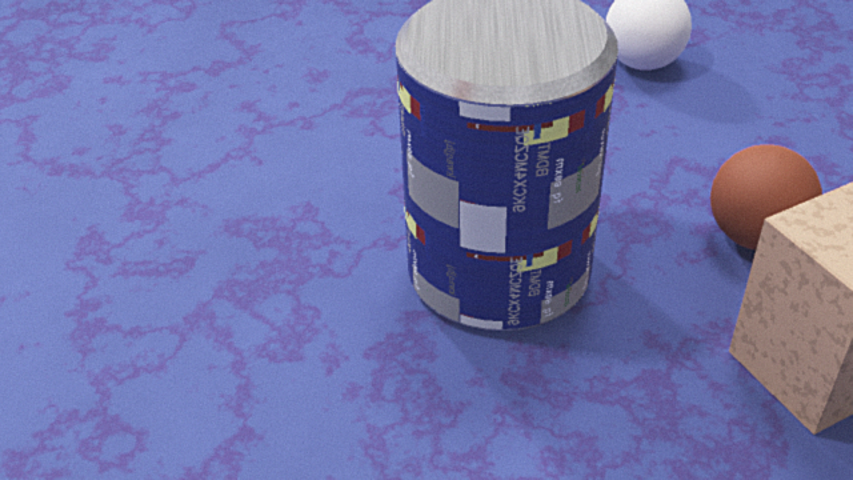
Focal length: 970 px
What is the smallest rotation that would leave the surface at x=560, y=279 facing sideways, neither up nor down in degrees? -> 0°
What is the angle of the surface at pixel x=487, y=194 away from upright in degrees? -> 0°
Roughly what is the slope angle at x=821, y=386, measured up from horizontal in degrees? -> 90°
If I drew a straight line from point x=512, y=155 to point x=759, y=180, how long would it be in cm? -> 12 centimeters
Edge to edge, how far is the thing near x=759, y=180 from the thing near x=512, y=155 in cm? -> 5 centimeters
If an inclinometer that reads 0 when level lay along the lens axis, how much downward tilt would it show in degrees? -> 42°
